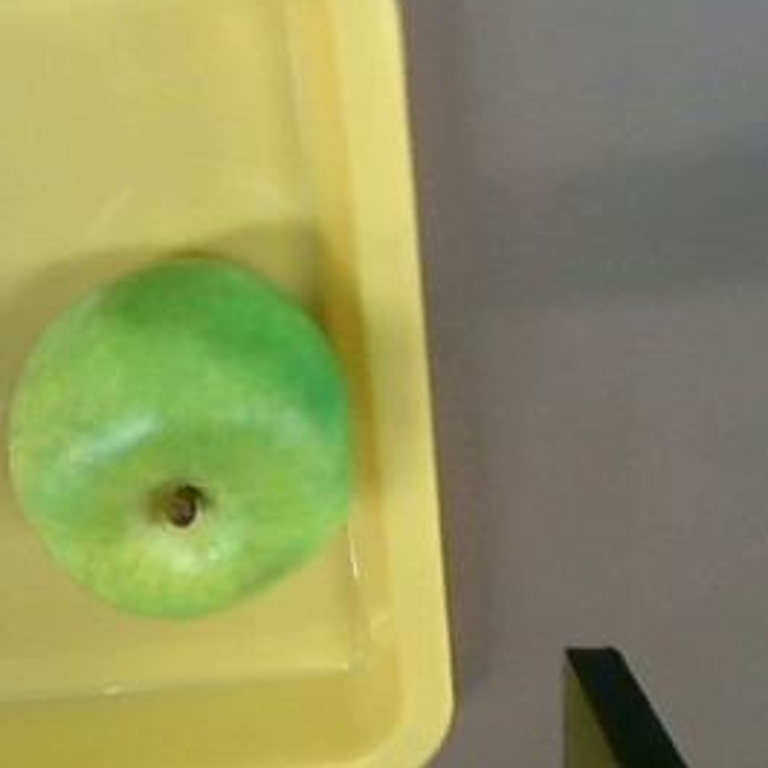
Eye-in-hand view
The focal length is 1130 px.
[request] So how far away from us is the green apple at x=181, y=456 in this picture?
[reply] 23.3 cm
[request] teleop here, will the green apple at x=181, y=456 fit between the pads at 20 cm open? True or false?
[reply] true
